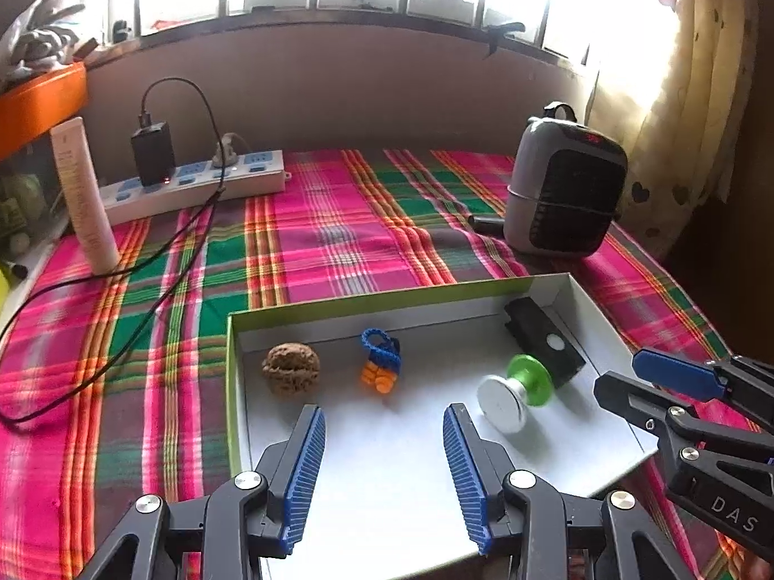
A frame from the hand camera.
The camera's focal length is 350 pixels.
**Suppose the picture is reflected across a vertical line. Would the black adapter then sit to the right or left of the walnut?**
right

**Suppose the black adapter was accidentally set down in the walnut's spot. To return it, should it go left or right in this view?**
left

**Suppose a robot drags the white power strip a little to the right. Relative to the image, is that toward the centre or away from the centre?**
toward the centre

